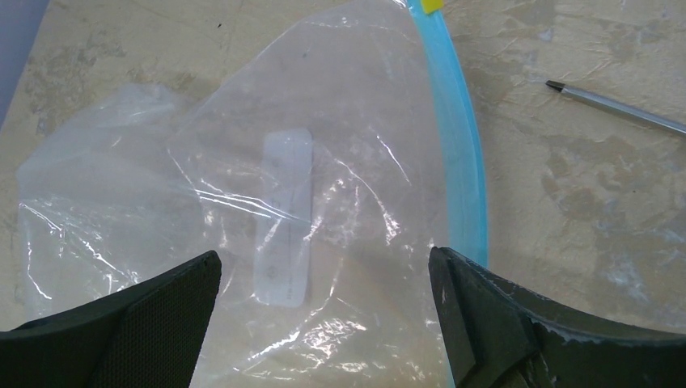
Q1. Guess how far the spot at (258, 116) is from the lens. Answer in inches.
A1. 10.2 inches

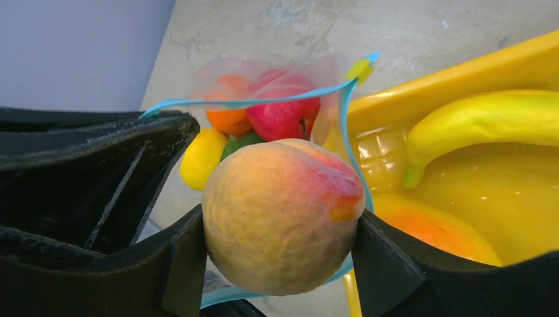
Q2. Guess how far the spot at (215, 234) is from the lens. Answer in inches.
A2. 4.4 inches

